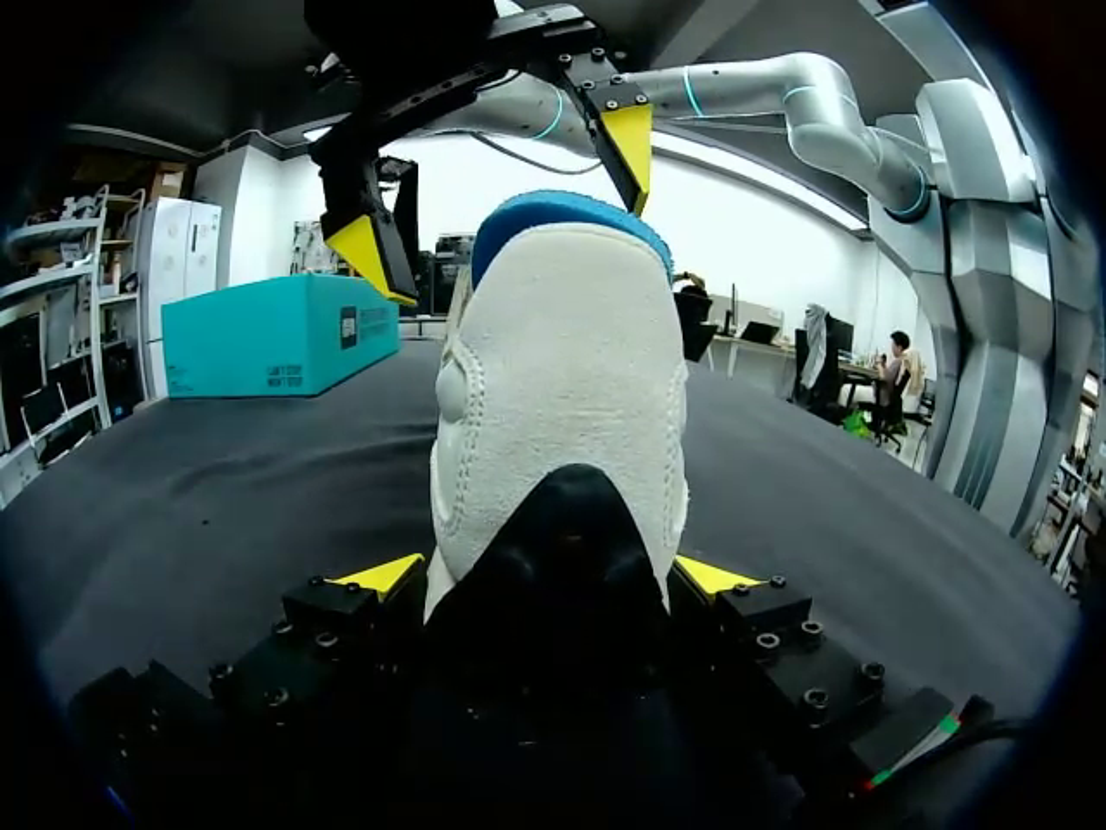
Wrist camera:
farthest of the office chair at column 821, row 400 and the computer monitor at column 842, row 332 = computer monitor
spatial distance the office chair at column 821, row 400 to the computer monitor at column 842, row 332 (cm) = 206.0
